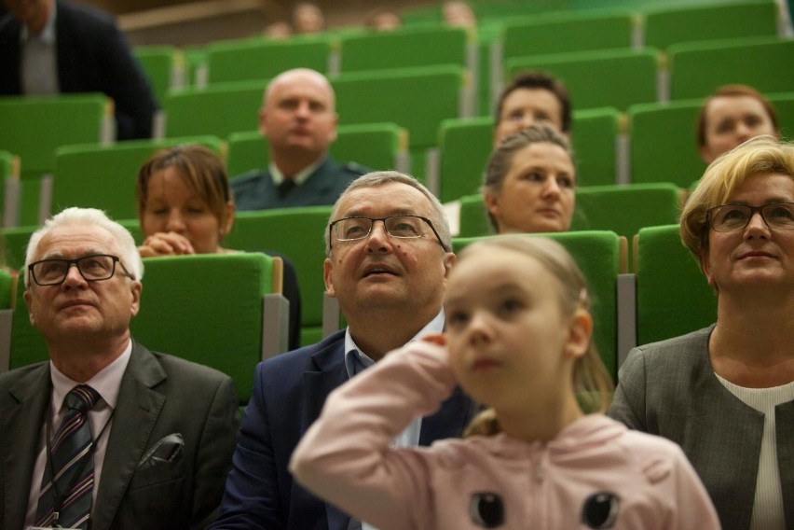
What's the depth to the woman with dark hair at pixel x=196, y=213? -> around 2.99 meters
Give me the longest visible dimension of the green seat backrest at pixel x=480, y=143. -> around 0.41 meters
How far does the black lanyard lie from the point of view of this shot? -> around 2.37 meters
